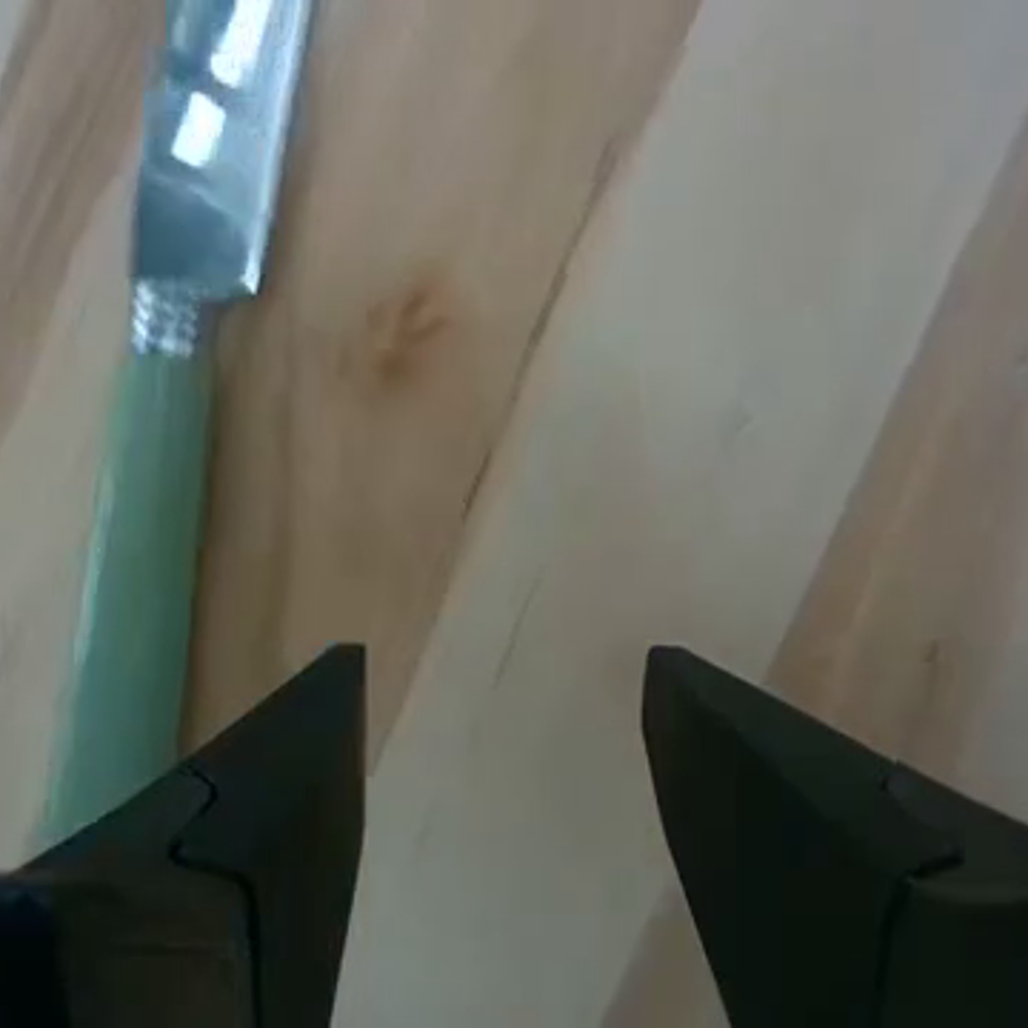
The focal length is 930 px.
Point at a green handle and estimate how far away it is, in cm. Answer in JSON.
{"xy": [121, 712], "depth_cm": 13.0}
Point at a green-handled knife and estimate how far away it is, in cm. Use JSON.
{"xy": [224, 81], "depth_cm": 12.5}
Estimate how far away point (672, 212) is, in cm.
12.1
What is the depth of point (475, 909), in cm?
13.4
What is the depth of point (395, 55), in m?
0.123
